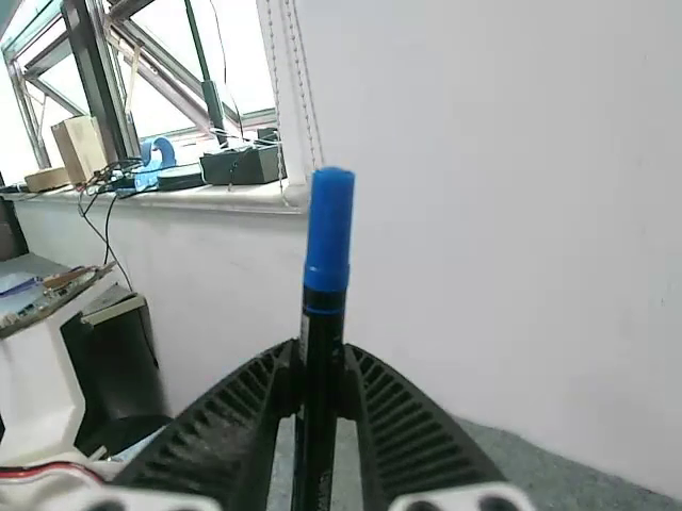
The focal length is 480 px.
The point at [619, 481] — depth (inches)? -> 16.8 inches
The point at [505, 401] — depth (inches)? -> 20.3 inches
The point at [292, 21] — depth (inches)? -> 22.7 inches
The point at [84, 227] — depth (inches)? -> 52.3 inches
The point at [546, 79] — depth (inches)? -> 15.6 inches
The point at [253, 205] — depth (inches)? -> 29.4 inches
